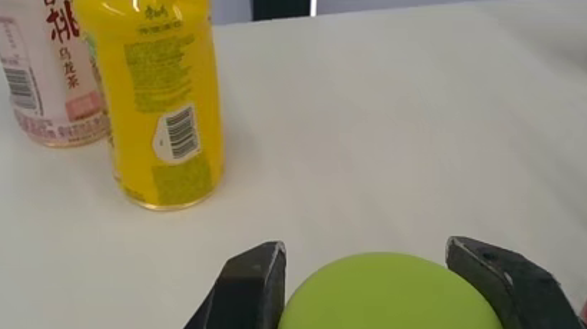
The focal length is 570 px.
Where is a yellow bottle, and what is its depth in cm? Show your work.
Location: (141, 2)
Edges: (94, 56), (209, 28)
Apparent span = √((209 - 94)² + (56 - 28)²) = 118 px
True span ≈ 5.3 cm
Distance from the camera = focal length · true span / apparent span = 570 · 5.3 / 118 = 25.6 cm
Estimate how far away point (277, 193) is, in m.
0.318
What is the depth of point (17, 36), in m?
0.296
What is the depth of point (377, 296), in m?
0.079
